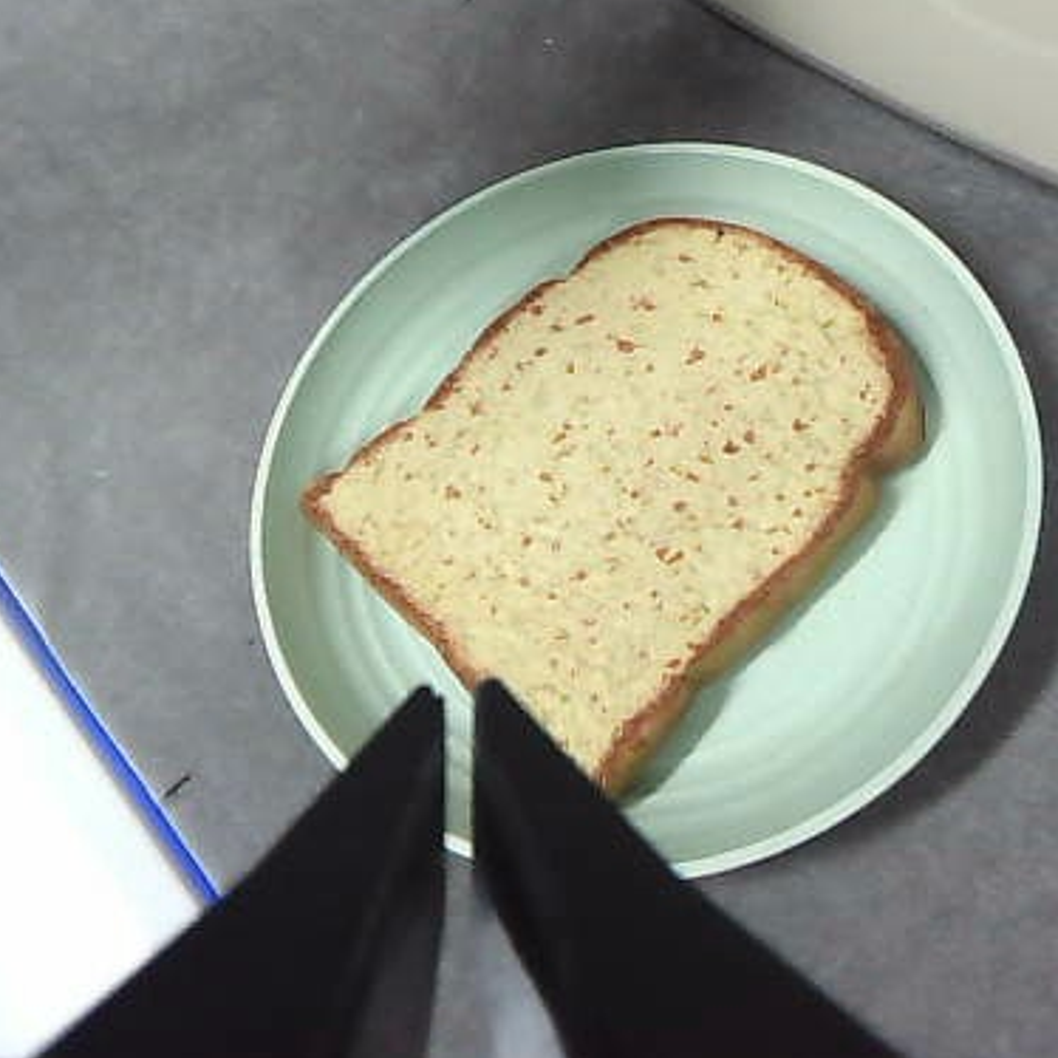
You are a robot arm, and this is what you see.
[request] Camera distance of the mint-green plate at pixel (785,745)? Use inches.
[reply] 12 inches
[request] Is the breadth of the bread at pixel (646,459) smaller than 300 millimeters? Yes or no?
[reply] yes
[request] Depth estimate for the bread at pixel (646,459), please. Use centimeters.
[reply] 32 centimeters
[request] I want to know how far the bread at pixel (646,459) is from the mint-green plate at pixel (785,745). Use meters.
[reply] 0.08 meters
